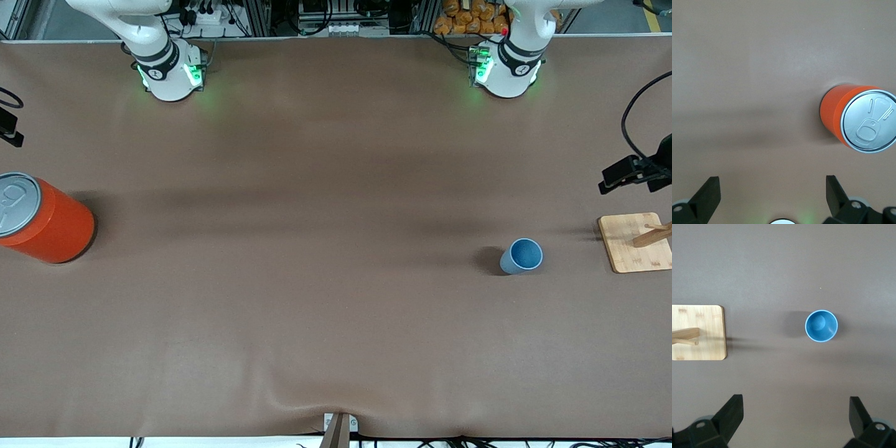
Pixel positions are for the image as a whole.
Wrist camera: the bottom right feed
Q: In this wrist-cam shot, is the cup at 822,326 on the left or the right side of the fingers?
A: Right
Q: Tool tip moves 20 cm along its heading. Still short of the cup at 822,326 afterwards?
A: Yep
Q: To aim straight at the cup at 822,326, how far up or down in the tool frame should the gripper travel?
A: 6.5 cm up
